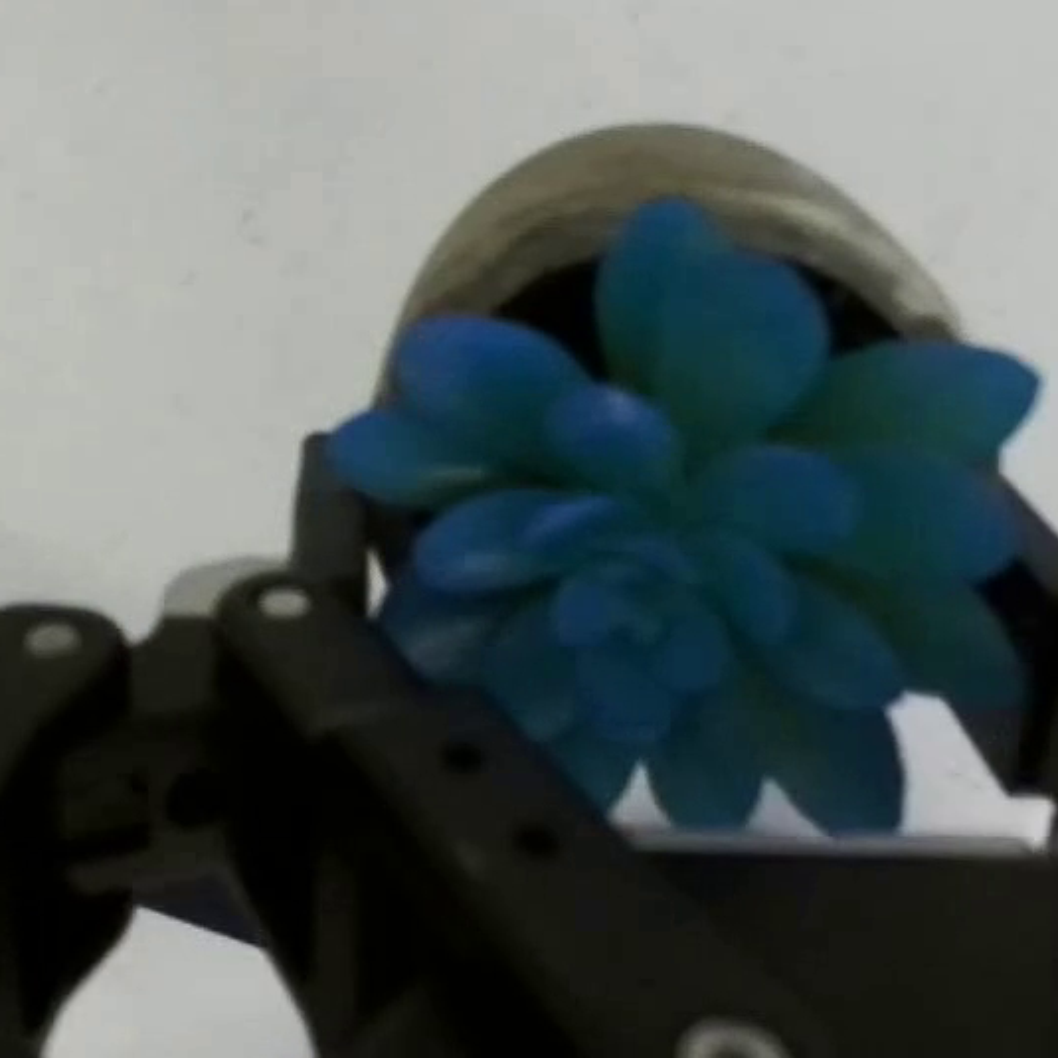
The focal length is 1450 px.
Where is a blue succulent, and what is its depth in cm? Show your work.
Pixel: (724, 521)
Edges: (389, 380), (1022, 685)
Size in pixels = sqrt((1022 - 389)**2 + (685 - 380)**2) = 703 px
True size ~ 6.5 cm
Distance = focal length * true size / size in pixels = 1450 * 6.5 / 703 = 13.4 cm
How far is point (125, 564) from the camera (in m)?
0.293
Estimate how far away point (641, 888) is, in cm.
8.1
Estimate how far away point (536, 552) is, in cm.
12.8
